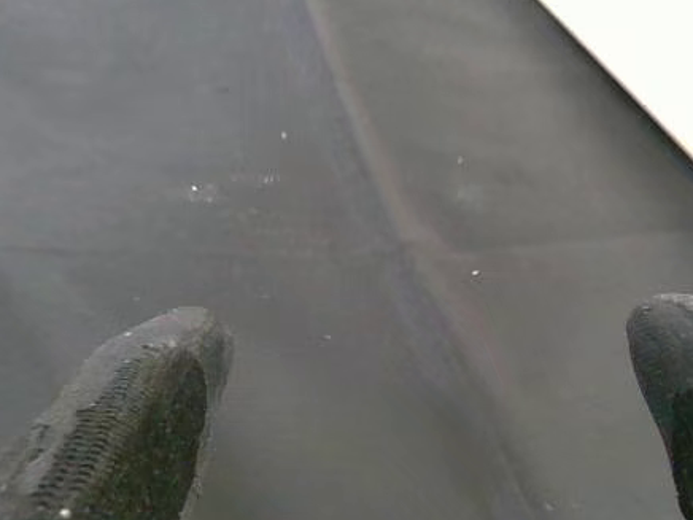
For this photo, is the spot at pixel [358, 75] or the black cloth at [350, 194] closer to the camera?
The black cloth at [350, 194].

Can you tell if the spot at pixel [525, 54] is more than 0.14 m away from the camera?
Yes.

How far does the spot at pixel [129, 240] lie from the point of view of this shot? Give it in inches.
8.9 in.

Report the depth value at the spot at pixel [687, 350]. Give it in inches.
3.2 in.

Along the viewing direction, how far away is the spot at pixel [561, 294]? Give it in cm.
21.3 cm.

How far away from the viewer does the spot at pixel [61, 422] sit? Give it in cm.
7.0 cm.

